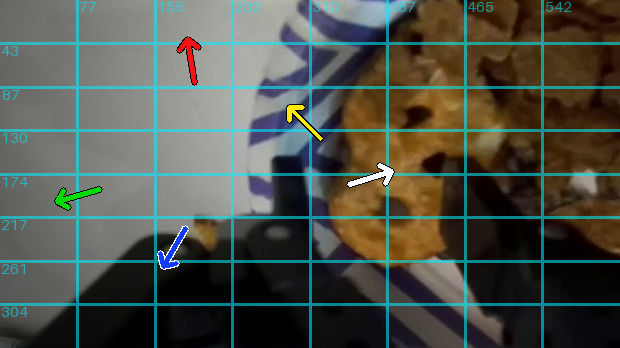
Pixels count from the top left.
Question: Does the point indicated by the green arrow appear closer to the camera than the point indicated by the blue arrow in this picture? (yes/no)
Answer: no

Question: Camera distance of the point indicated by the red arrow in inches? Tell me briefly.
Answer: 7.8 inches.

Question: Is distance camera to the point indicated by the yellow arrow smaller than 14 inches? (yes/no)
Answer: yes

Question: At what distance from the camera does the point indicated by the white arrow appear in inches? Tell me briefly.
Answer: 7.2 inches.

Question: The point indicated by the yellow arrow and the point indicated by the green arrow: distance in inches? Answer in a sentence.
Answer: The distance is about 4.3 inches.

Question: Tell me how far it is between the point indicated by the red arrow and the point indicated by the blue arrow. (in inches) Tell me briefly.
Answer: roughly 4.1 inches

